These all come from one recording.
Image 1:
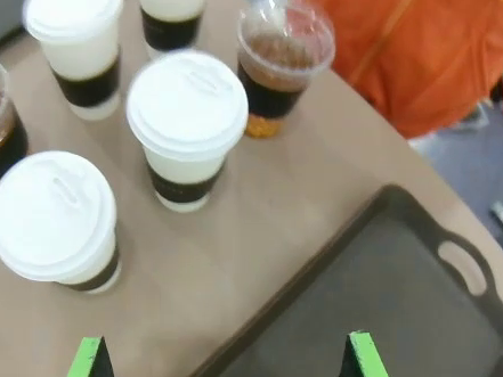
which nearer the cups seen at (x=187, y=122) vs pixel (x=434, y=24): The cups seen at (x=187, y=122).
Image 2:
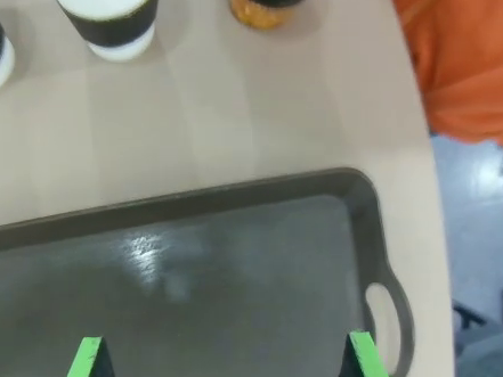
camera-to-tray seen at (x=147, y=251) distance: 31.9 cm.
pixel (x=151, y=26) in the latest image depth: 31.1 cm.
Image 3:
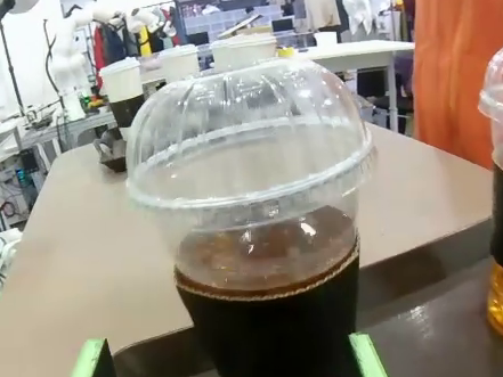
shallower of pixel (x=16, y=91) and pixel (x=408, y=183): Pixel (x=408, y=183).
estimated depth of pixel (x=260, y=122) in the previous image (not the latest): 34.8 cm.
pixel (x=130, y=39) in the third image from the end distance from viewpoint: 51.5 cm.
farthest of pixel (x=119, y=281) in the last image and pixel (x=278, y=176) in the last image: Pixel (x=119, y=281) in the last image.
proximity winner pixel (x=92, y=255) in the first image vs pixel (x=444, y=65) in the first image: Pixel (x=92, y=255) in the first image.
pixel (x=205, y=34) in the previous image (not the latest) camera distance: 34.7 cm.
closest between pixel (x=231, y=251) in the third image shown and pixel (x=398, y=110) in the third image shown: Pixel (x=231, y=251) in the third image shown.
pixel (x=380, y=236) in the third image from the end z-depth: 46.5 cm.
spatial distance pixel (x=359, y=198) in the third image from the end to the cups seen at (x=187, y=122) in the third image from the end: 26.7 cm.
